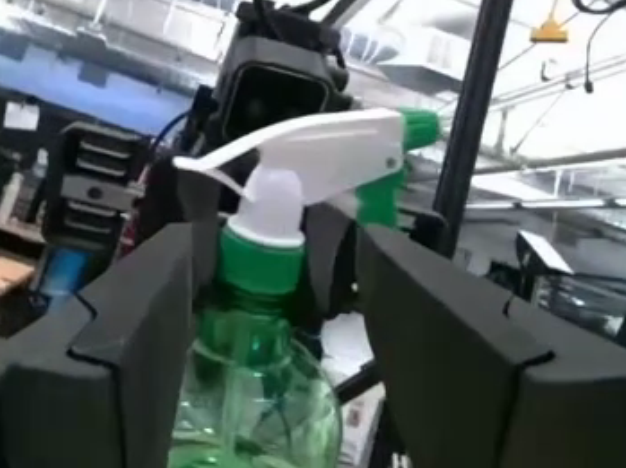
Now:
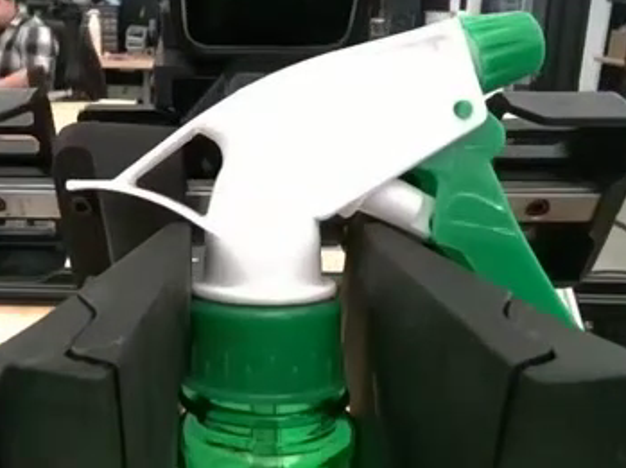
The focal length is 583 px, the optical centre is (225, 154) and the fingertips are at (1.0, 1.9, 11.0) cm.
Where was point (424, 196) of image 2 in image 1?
[359, 201]
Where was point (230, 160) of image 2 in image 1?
[265, 162]
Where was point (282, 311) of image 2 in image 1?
[278, 251]
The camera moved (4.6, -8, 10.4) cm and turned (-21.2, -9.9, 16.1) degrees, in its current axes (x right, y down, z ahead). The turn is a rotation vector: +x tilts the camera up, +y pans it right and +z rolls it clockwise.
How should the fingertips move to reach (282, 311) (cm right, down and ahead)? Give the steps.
In image 1: (278, 251)
Lens distortion: small
Without the rotation = (278, 251) rotated by (21.2, 9.9, -16.1) degrees = (378, 0)
Shift in y = 0 - 311 = -311 px
Pixels from centre = 0 - 154 = -154 px
Depth = (focal length × move down - pixels from centre × move ahead) / shift = (583 × (-8) - (-154) × 10.4) / (-311) = (-4664 - (-1601.6)) / (-311) = -3062.4 / (-311) = 9.8 cm
Right of the camera = (x - centre x) × depth / focal length = (282 - 225) × 9.8 / 583 = 1.0 cm
Down from the camera = (y - centre y) × depth / focal length = (311 - 154) × 9.8 / 583 = 2.6 cm
Offset = (right, down, depth) - fingertips = (1.0, 2.6, 9.8) - (1.0, 1.9, 11.0) = (0.0, 0.7, -1.2) cm
If I closed now, would that point be between the fingertips? yes
